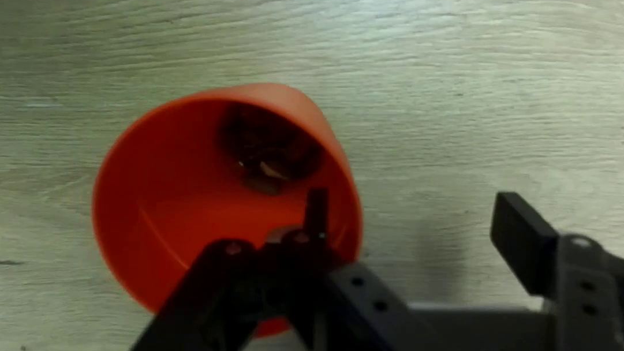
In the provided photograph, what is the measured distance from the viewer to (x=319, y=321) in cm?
10.2

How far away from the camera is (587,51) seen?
0.232 m

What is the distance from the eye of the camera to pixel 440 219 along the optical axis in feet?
0.876

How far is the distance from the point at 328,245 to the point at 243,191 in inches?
5.00

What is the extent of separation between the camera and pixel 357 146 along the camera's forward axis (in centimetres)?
25.5

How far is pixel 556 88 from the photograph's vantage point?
239mm

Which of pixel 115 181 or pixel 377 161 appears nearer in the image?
pixel 115 181

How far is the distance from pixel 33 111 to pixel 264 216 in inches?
5.99

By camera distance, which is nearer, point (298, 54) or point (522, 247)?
point (522, 247)

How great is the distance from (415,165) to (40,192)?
23.5 centimetres

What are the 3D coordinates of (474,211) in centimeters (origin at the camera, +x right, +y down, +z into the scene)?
(10.3, 2.2, 26.4)

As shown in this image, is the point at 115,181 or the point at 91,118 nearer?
the point at 115,181

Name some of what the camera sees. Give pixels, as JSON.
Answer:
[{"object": "cup", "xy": [178, 161]}]

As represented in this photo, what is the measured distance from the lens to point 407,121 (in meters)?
0.249

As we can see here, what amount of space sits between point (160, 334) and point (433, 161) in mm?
203

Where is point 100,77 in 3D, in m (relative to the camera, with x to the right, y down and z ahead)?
(-0.122, -0.056, 0.248)

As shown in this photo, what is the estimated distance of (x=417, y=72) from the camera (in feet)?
0.786

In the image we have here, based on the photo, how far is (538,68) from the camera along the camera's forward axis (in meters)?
0.236
